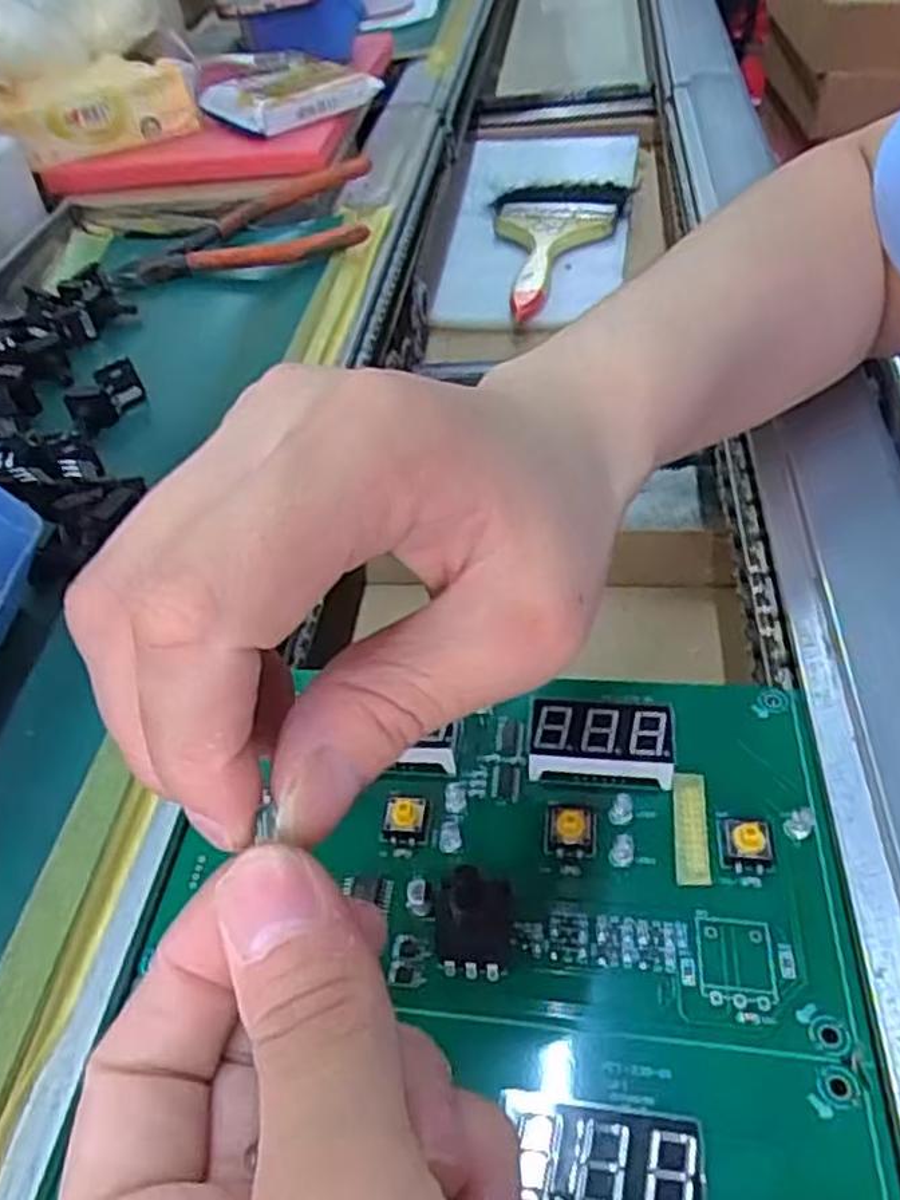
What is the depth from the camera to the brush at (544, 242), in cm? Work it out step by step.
Edge pixels: (523, 187), (523, 327)
Real span across the view: about 10.7 cm
Apparent span = 327 - 187 = 140 px
Focal length: about 860 px
Distance = focal length * real span / apparent span = 860 * 10.7 / 140 = 65.7 cm
